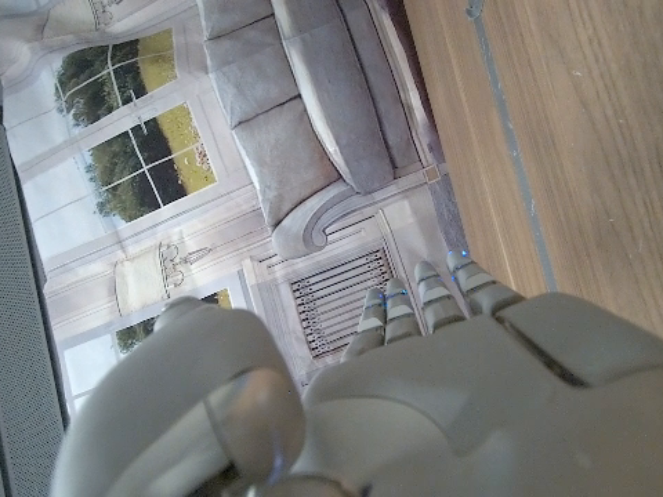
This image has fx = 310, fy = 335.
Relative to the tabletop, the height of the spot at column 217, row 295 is 472 mm.
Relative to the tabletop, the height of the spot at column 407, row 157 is 64 mm.
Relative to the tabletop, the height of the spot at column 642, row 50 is 0 mm.
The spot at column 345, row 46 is 123 mm above the tabletop.
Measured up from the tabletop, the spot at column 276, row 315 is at 365 mm.
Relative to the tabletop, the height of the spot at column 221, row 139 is 396 mm.
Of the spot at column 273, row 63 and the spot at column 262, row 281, the spot at column 262, row 281 is higher.
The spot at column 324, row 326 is 282 mm above the tabletop.
